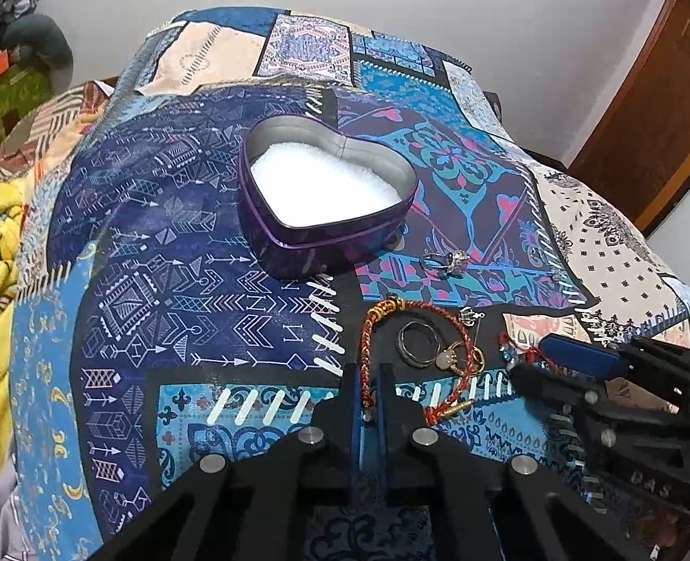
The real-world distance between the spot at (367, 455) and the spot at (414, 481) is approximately 0.040 meters.
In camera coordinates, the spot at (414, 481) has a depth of 0.063 meters.
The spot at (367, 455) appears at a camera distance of 0.100 meters.
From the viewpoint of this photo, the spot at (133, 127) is 0.188 meters away.
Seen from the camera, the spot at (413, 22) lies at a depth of 1.051 meters.
